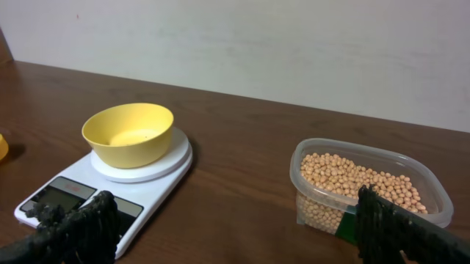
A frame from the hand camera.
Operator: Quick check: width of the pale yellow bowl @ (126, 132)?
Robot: about 11.0 cm
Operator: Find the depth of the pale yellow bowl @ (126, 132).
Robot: about 37.0 cm
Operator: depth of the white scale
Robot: about 30.7 cm
